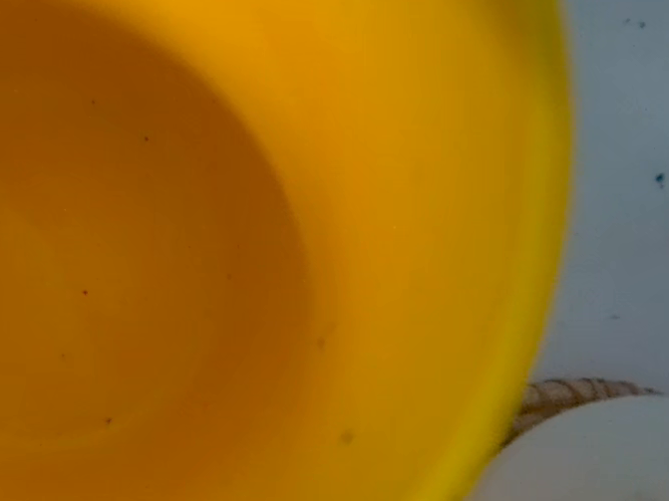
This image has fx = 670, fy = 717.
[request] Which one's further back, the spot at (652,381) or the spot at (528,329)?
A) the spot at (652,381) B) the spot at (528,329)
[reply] A)
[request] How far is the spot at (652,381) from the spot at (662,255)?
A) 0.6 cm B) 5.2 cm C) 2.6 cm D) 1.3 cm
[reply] C)
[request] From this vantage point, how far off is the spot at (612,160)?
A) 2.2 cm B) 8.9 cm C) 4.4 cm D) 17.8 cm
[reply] D)
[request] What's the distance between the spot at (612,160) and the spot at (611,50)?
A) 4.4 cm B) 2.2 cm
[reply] B)
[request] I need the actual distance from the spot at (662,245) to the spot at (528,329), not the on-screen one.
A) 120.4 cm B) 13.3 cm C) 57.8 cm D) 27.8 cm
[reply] B)
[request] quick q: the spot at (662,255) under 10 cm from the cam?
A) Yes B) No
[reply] B)
